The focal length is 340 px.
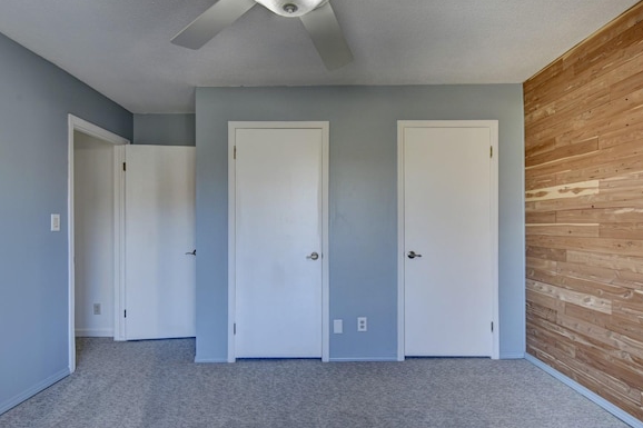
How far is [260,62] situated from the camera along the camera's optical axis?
255 centimetres

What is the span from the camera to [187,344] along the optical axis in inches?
129

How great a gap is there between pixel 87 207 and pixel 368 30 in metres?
3.25

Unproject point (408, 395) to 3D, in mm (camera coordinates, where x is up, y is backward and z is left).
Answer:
(-1240, -2315, -596)

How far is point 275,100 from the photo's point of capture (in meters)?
2.97

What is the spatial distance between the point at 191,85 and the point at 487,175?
8.62 ft

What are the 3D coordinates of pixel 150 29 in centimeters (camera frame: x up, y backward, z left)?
(111, -210, 103)

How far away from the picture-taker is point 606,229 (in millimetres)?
2119

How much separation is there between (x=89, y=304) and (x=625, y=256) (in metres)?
4.48

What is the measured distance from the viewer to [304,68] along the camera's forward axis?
8.66ft

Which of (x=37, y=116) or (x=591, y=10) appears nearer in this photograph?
(x=591, y=10)

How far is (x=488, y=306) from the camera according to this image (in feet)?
9.56

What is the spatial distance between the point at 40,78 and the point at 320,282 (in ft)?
8.42

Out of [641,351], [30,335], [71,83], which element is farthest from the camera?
[71,83]

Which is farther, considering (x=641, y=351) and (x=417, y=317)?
(x=417, y=317)

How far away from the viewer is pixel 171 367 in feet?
9.06

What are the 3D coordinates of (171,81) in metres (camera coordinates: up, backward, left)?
(1.10, -2.87, 1.24)

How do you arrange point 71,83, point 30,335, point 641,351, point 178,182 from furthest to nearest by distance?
point 178,182 → point 71,83 → point 30,335 → point 641,351

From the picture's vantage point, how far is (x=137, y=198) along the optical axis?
3.43 meters

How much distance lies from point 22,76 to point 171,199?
1.48 metres

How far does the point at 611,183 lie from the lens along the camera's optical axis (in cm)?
210

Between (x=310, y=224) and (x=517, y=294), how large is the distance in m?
1.86

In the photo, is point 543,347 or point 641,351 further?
point 543,347
